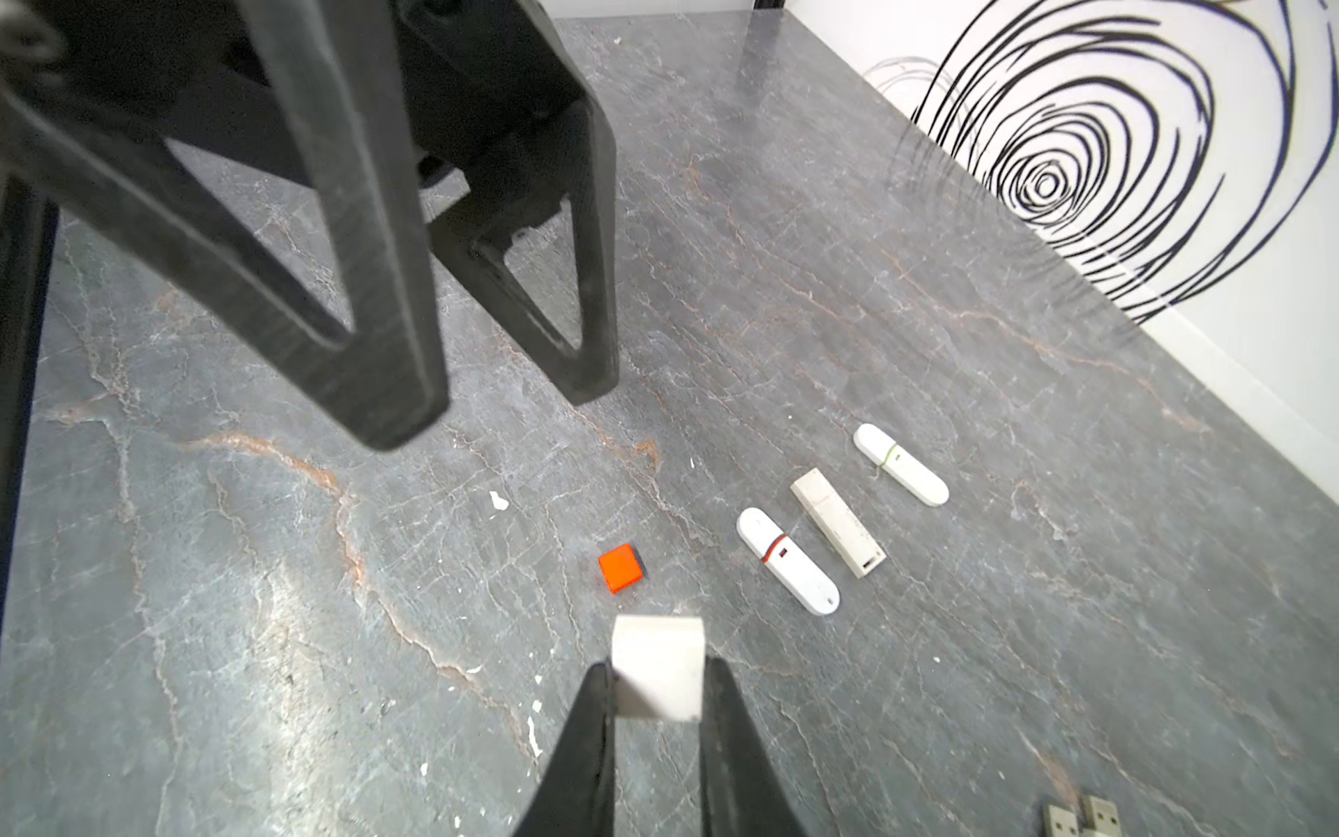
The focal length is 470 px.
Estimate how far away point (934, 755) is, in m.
0.210
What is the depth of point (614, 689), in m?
0.089
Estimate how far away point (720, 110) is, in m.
0.460
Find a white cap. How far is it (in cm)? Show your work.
Pixel: (657, 645)
Edges: (612, 666), (704, 670)
Apparent size = √((704 − 612)² + (670 − 666)²) = 92 px
Actual size ≈ 1.8 cm
Depth = focal length × actual size / apparent size = 470 × 1.8 / 92 = 9.2 cm
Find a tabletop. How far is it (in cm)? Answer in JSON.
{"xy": [796, 253], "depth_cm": 37.0}
